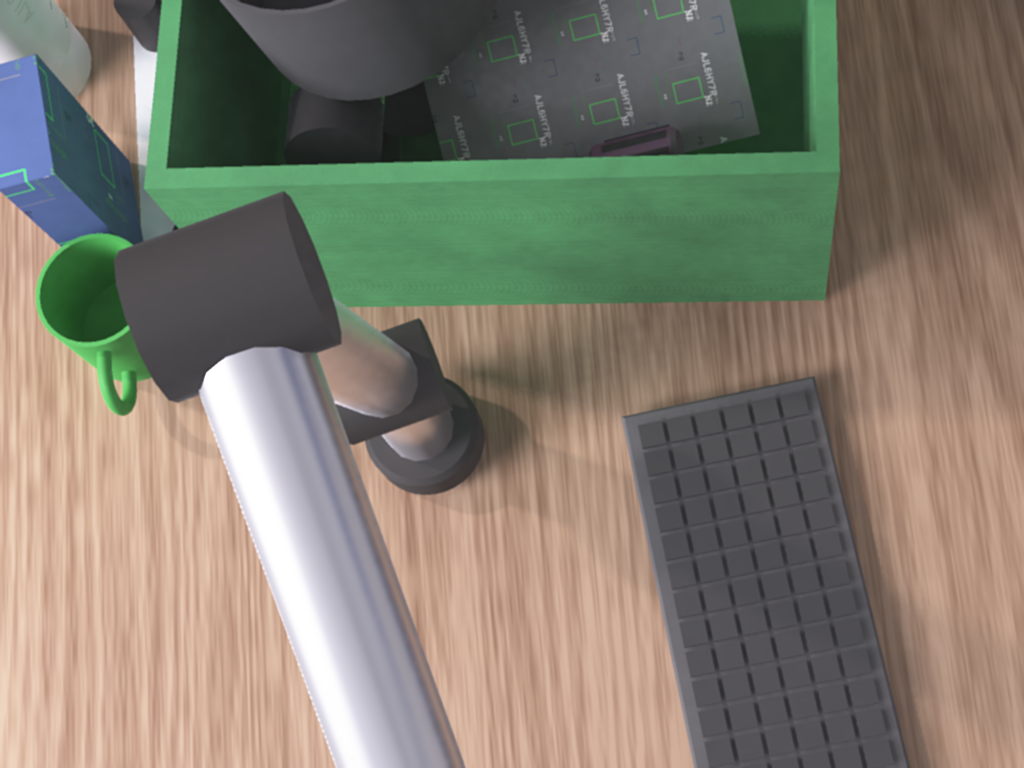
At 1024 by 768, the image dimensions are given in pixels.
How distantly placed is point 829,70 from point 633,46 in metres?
0.168

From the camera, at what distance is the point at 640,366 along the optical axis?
1166 mm

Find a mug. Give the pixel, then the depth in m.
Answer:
[92,314], 1.227 m

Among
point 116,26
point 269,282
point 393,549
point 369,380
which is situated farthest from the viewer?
point 116,26

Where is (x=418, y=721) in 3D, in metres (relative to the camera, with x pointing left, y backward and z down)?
(0.034, -0.622, 0.122)

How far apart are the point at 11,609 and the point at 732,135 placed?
1.906 ft

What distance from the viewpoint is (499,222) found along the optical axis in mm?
1041

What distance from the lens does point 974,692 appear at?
1.078 metres

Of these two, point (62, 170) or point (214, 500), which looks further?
point (214, 500)

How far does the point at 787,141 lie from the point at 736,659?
36.1 centimetres

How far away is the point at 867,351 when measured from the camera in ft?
3.766

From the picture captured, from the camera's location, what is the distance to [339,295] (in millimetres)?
1182

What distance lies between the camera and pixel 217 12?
1.109 metres

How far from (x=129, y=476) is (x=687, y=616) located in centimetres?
39.8

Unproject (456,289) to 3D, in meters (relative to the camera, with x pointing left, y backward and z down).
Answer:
(0.037, -1.163, -0.064)

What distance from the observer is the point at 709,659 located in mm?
1089

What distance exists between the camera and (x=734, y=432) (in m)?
1.130

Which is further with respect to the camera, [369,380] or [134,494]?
[134,494]
